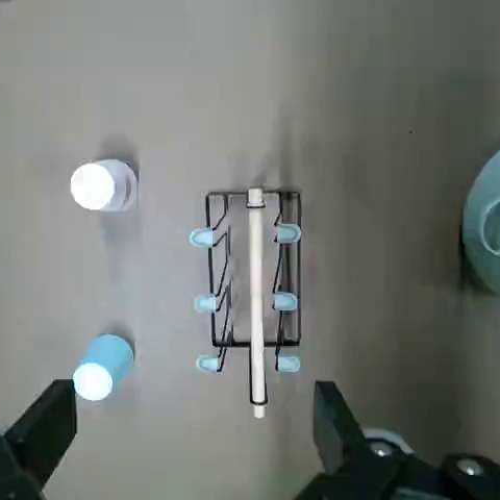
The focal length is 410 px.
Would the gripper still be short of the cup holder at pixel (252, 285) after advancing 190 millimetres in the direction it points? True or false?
True
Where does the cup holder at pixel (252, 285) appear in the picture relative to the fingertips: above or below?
Above
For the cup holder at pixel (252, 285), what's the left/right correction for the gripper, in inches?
1.5 right
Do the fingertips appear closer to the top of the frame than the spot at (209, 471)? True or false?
True
